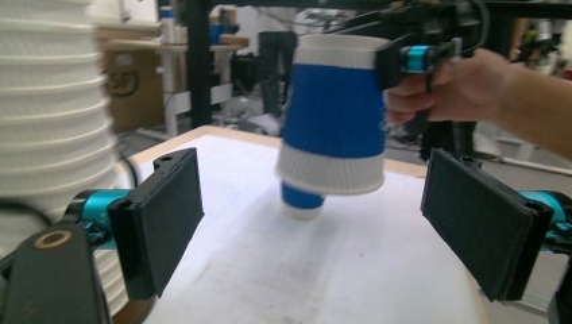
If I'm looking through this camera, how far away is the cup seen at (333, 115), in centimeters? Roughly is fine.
It's about 18 centimeters away.
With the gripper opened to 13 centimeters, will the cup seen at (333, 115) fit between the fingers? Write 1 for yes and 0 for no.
1
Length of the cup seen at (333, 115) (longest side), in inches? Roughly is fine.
About 4 inches.
